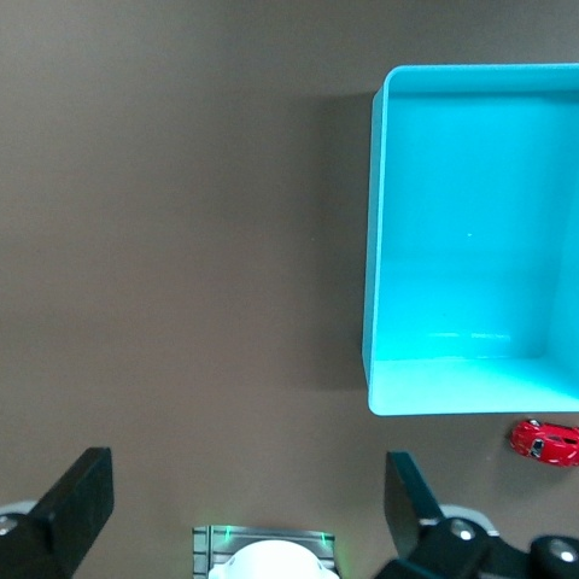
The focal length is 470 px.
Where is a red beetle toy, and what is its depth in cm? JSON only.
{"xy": [553, 443], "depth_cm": 56.1}
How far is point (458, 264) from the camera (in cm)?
52.2
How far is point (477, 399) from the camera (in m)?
0.481
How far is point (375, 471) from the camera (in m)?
0.612
